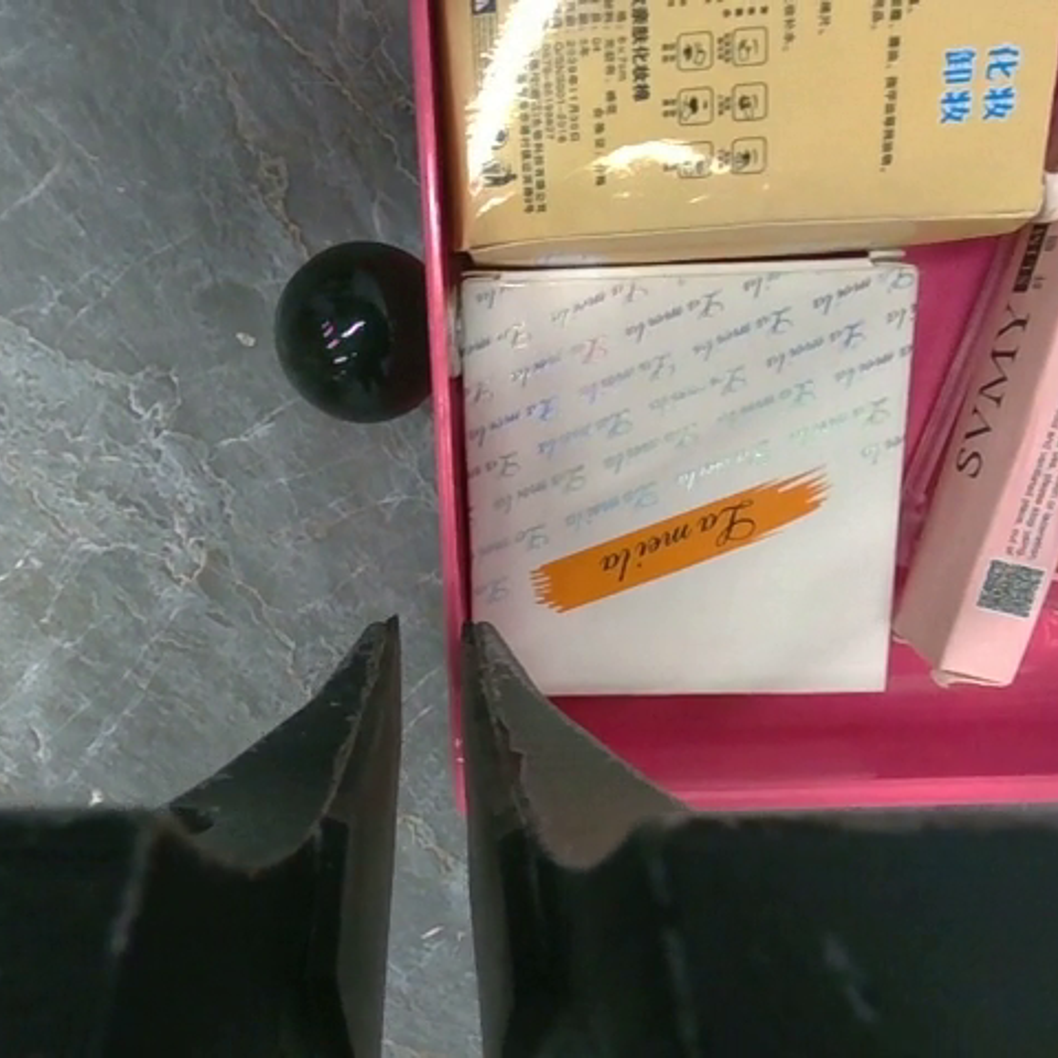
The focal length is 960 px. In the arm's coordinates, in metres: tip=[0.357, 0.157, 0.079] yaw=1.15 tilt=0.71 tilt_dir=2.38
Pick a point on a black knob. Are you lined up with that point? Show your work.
Black knob: pixel (353, 331)
Going straight down, the gripper lands at: (347, 538)
Offset right in the picture ≈ -0.008 m
Offset up in the picture ≈ 0.047 m
Picture right, in the arm's axes = (cos(yaw), sin(yaw)) = (cos(1.15), sin(1.15)) = (0.408, 0.913)
Picture up, in the arm's axes = (-sin(yaw), cos(yaw)) = (-0.913, 0.408)
Move = offset right · picture right + offset up · picture up = -0.008 · (0.408, 0.913) + 0.047 · (-0.913, 0.408) = (-0.046, 0.012) m
Goal = tip + move = (0.357, 0.157) + (-0.046, 0.012) = (0.311, 0.169) m
Distance to move = √((-0.046)² + 0.012²) = 0.048 m
Lined up (within 0.02 m)? 0.048 ≥ 0.02, so no
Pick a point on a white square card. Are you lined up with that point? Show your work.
White square card: pixel (688, 474)
Going straight down, the gripper lands at: (347, 538)
Offset right in the picture ≈ 0.051 m
Offset up in the picture ≈ 0.022 m
Picture right, in the arm's axes = (cos(yaw), sin(yaw)) = (cos(1.15), sin(1.15)) = (0.408, 0.913)
Picture up, in the arm's axes = (-sin(yaw), cos(yaw)) = (-0.913, 0.408)
Move = offset right · picture right + offset up · picture up = 0.051 · (0.408, 0.913) + 0.022 · (-0.913, 0.408) = (0.001, 0.056) m
Goal = tip + move = (0.357, 0.157) + (0.001, 0.056) = (0.358, 0.213) m
Distance to move = √(0.001² + 0.056²) = 0.056 m
Lined up (within 0.02 m)? 0.056 ≥ 0.02, so no
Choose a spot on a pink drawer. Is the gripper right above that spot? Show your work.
Pink drawer: pixel (452, 463)
Going straight down, the gripper lands at: (347, 538)
Offset right in the picture ≈ 0.006 m
Offset up in the picture ≈ 0.027 m
Picture right, in the arm's axes = (cos(yaw), sin(yaw)) = (cos(1.15), sin(1.15)) = (0.408, 0.913)
Picture up, in the arm's axes = (-sin(yaw), cos(yaw)) = (-0.913, 0.408)
Move = offset right · picture right + offset up · picture up = 0.006 · (0.408, 0.913) + 0.027 · (-0.913, 0.408) = (-0.022, 0.016) m
Goal = tip + move = (0.357, 0.157) + (-0.022, 0.016) = (0.335, 0.173) m
Distance to move = √((-0.022)² + 0.016²) = 0.027 m
Lined up (within 0.02 m)? 0.027 ≥ 0.02, so no
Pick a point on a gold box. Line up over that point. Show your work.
Gold box: pixel (743, 122)
Going straight down, the gripper lands at: (347, 538)
Offset right in the picture ≈ 0.047 m
Offset up in the picture ≈ 0.077 m
Picture right, in the arm's axes = (cos(yaw), sin(yaw)) = (cos(1.15), sin(1.15)) = (0.408, 0.913)
Picture up, in the arm's axes = (-sin(yaw), cos(yaw)) = (-0.913, 0.408)
Move = offset right · picture right + offset up · picture up = 0.047 · (0.408, 0.913) + 0.077 · (-0.913, 0.408) = (-0.051, 0.074) m
Goal = tip + move = (0.357, 0.157) + (-0.051, 0.074) = (0.306, 0.231) m
Distance to move = √((-0.051)² + 0.074²) = 0.090 m
Lined up before the move (within 0.02 m)? 0.090 ≥ 0.02, so no
